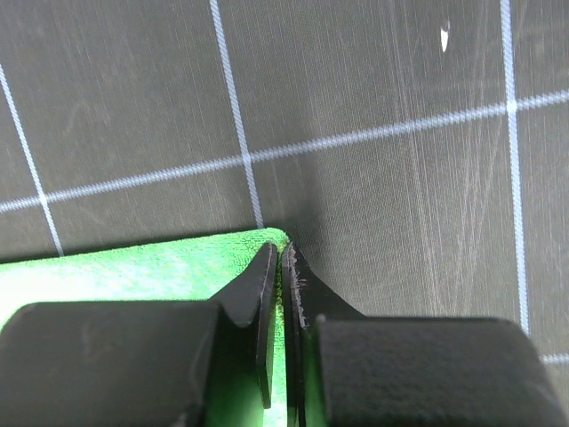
Operator: Give me the range from the camera to point column 126, row 145. Use mm. Digits only.
Robot: 155
Operator: Is point column 309, row 112 more distant from the camera than 76 mm? True or false?
Robot: true
Operator: For this image, determine the depth of point column 450, row 277. Use mm. Digits only.
Robot: 147
Operator: Which is closer: point column 540, row 88, point column 75, row 313?
Robot: point column 75, row 313
Operator: how far is it point column 540, row 88 to point column 450, row 277
Use mm. Digits only.
Robot: 79
Operator: what depth is point column 540, row 237 at
Use mm. Digits only.
Robot: 138
Operator: Work out how far point column 259, row 158 is from the camera's viewpoint. Use mm. Digits only.
Robot: 148
Operator: Using depth, how far is point column 126, row 145 from point column 75, row 313, in mm? Digits only.
Robot: 138
